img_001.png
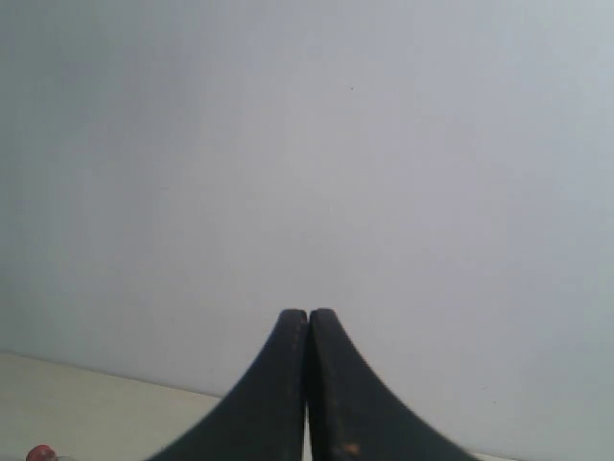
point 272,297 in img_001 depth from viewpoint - 76.3 cm
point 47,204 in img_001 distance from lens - 86.2 cm
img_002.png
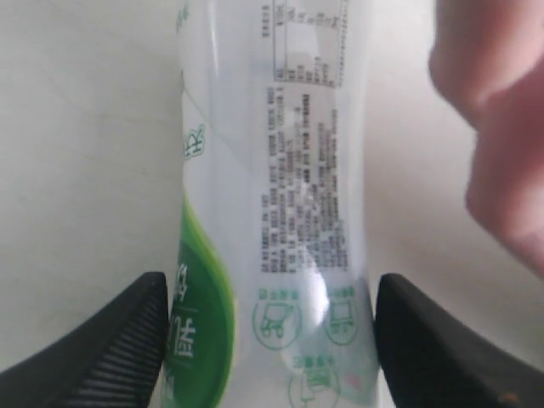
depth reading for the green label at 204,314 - 9.3 cm
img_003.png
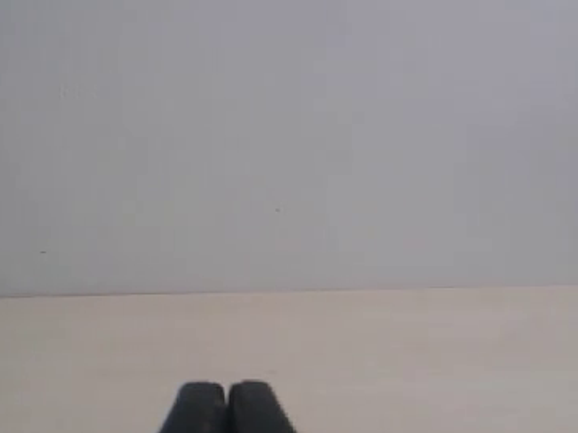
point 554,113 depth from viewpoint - 67.6 cm
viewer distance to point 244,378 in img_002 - 6.8 cm
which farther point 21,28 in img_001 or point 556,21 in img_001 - point 21,28 in img_001
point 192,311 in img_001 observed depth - 81.3 cm
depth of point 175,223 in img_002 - 15.7 cm
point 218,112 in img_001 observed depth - 73.7 cm
